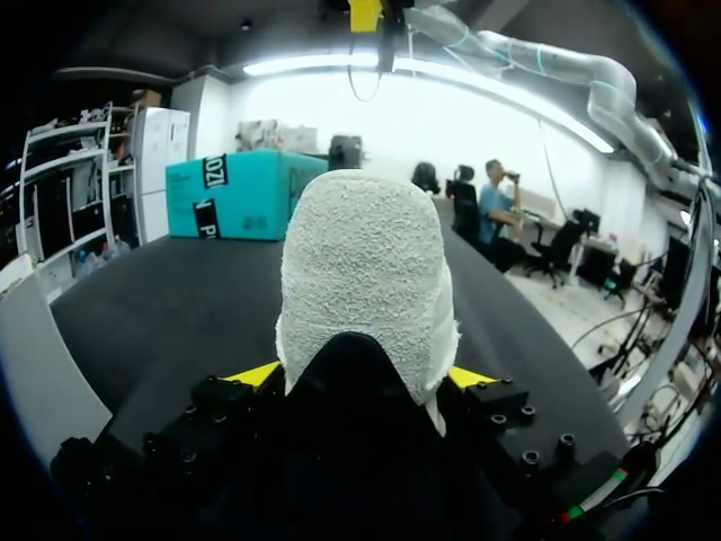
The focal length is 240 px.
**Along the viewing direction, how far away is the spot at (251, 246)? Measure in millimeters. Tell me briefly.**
Depth: 364 mm.

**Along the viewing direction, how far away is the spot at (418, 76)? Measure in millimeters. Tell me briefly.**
Depth: 2318 mm.

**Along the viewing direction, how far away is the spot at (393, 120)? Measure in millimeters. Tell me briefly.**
Depth: 2612 mm.

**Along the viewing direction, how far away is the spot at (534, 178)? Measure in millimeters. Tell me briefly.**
Depth: 2669 mm.

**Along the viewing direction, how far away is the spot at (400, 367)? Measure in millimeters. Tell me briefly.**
Depth: 82 mm.

